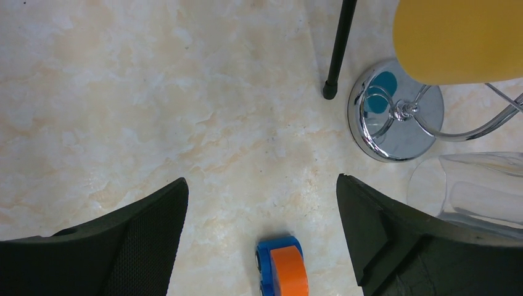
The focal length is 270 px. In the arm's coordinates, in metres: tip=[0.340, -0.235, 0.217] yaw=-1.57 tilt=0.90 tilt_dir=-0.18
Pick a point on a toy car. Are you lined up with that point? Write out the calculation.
Toy car: pixel (280, 264)
Going straight down, the gripper lands at: (232, 164)
Gap right in the image: about 0.049 m
Gap up in the image: about -0.111 m
Image right, in the arm's axes = (cos(yaw), sin(yaw)) = (cos(-1.57), sin(-1.57)) = (0.001, -1.000)
Image up, in the arm's axes = (-sin(yaw), cos(yaw)) = (1.000, 0.001)
Move = gap right * image right + gap up * image up = 0.049 * (0.001, -1.000) + (-0.111) * (1.000, 0.001) = (-0.111, -0.049) m
Target = tip + move = (0.340, -0.235) + (-0.111, -0.049) = (0.229, -0.284) m
Distance to move = sqrt((-0.111)^2 + (-0.049)^2) = 0.121 m
Lined up (within 0.02 m)? 0.121 >= 0.02, so no
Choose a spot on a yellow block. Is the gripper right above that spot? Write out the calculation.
Yellow block: pixel (458, 36)
Going straight down, the gripper lands at: (232, 164)
Gap right in the image: about 0.111 m
Gap up in the image: about 0.084 m
Image right, in the arm's axes = (cos(yaw), sin(yaw)) = (cos(-1.57), sin(-1.57)) = (0.001, -1.000)
Image up, in the arm's axes = (-sin(yaw), cos(yaw)) = (1.000, 0.001)
Move = gap right * image right + gap up * image up = 0.111 * (0.001, -1.000) + 0.084 * (1.000, 0.001) = (0.084, -0.111) m
Target = tip + move = (0.340, -0.235) + (0.084, -0.111) = (0.424, -0.346) m
Distance to move = sqrt(0.084^2 + (-0.111)^2) = 0.139 m
Lined up (within 0.02 m)? 0.139 >= 0.02, so no
